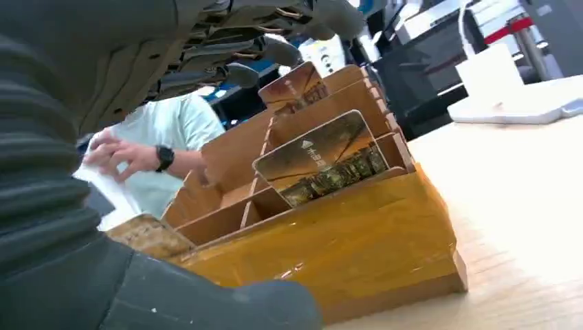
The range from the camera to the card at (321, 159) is 0.136 m.
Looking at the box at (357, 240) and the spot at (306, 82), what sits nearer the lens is the box at (357, 240).
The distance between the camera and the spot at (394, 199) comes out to 0.135 m.
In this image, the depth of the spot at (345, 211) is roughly 0.142 m.
